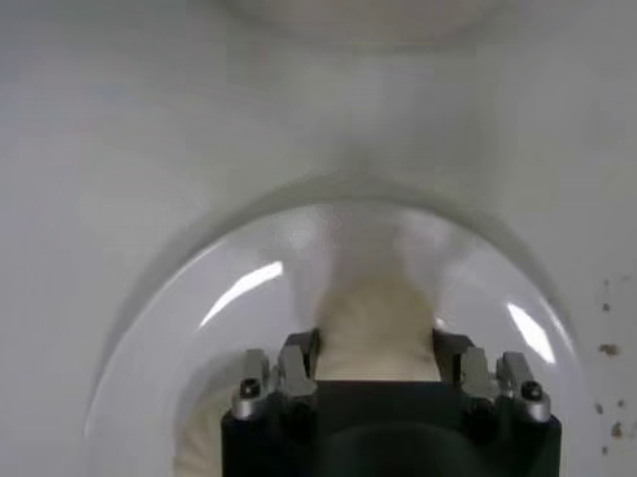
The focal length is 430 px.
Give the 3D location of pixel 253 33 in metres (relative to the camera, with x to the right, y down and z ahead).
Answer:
(-0.044, -0.141, 0.297)

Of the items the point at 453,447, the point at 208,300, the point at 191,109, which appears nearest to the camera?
the point at 453,447

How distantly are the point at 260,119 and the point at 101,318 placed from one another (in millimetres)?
164

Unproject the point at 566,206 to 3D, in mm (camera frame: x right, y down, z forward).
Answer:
(179, -23, 290)

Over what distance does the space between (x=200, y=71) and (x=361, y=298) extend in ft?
0.613

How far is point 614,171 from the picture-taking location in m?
0.293

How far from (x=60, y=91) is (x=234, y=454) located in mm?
269

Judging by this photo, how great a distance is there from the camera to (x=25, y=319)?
282 mm

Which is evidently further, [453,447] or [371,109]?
[371,109]

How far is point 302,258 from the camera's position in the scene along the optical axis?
0.271 m

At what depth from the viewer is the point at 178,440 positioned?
0.267 m

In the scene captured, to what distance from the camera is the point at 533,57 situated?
0.298 metres

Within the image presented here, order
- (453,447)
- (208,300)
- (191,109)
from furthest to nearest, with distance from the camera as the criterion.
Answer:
(191,109), (208,300), (453,447)

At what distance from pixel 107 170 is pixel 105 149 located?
1.4cm

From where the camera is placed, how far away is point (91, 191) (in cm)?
28.8

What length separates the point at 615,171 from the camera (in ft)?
0.960

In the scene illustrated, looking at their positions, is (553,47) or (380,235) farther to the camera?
(553,47)

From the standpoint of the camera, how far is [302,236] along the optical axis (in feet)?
0.877

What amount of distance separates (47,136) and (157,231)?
0.309 feet

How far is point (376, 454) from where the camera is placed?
121 mm

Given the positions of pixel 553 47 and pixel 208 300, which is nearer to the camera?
pixel 208 300

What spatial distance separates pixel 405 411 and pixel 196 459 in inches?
6.69

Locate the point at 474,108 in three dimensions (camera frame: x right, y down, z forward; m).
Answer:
(0.111, -0.093, 0.294)
